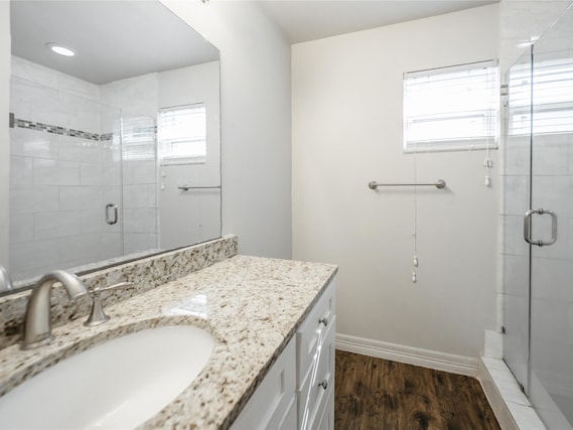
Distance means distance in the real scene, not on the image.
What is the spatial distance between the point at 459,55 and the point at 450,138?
522 millimetres

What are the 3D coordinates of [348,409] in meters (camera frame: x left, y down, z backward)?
(-0.35, 1.08, -1.48)

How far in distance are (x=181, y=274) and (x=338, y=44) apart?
191cm

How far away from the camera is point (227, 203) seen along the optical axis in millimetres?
1377

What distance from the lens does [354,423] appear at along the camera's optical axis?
1391 mm

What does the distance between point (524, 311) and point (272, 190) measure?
1.63 meters

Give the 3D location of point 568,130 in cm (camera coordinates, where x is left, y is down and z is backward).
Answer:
(-131, -39, -119)

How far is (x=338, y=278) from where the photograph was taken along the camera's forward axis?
2065mm

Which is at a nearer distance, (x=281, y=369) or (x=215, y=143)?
(x=281, y=369)

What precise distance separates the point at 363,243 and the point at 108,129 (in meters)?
1.66

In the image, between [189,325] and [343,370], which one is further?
[343,370]

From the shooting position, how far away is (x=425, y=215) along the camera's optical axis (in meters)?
1.80

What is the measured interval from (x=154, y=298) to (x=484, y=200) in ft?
6.17

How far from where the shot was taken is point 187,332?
2.28 feet

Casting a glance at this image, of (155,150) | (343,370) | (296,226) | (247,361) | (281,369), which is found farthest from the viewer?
(296,226)

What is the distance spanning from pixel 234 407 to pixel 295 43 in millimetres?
2341

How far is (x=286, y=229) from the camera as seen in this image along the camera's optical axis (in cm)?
208

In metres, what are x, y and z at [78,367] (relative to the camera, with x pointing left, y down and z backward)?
(0.42, 0.31, -0.57)

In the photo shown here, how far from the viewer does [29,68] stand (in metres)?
0.66

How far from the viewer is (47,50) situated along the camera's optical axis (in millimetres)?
703

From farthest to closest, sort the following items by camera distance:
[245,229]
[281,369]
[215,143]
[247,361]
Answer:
[245,229], [215,143], [281,369], [247,361]

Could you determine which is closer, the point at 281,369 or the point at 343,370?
the point at 281,369

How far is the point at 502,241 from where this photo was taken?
162cm
